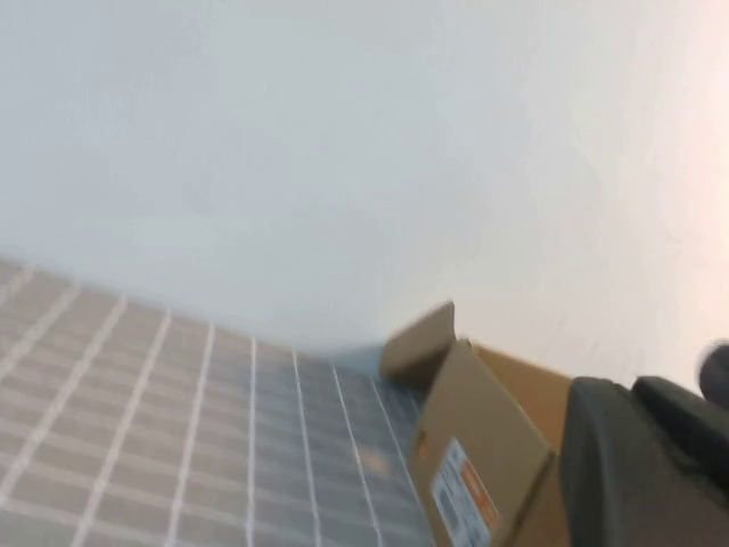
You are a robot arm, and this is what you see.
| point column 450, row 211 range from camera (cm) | 74.4 |
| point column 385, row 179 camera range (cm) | 71.8 |
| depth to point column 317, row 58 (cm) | 66.3 |
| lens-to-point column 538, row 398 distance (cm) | 63.2 |
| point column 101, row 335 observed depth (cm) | 63.1 |
